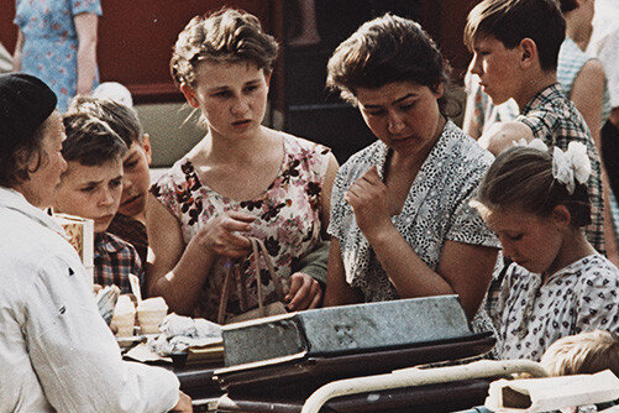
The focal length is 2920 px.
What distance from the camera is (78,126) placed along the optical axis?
7687 millimetres

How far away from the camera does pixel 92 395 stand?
5501 mm

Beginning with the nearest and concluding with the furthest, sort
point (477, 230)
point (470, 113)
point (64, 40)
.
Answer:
point (477, 230) → point (470, 113) → point (64, 40)

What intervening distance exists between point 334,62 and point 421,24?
440 inches

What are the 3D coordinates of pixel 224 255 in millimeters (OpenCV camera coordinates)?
(-218, 125, 7462)

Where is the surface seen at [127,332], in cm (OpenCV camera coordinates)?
(-44, 30, 704)

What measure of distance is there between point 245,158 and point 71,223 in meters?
0.91

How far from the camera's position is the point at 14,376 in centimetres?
548

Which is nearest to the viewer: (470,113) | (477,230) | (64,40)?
(477,230)

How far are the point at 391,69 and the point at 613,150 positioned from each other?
482 cm

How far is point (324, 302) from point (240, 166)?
0.47 m

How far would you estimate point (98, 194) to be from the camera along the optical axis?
25.2 ft

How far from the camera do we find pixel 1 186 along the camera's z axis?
5.70 m

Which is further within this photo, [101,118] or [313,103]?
[313,103]

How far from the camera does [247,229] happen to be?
7482 mm

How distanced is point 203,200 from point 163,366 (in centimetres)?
123

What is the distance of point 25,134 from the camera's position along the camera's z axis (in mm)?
5673

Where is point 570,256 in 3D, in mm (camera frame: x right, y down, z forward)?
(626, 120, 6997)

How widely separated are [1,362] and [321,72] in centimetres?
1326

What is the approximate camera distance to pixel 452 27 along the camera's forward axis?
1806 cm

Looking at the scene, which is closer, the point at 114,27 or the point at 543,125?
the point at 543,125

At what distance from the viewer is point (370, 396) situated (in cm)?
547

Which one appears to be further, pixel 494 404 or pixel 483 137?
pixel 483 137
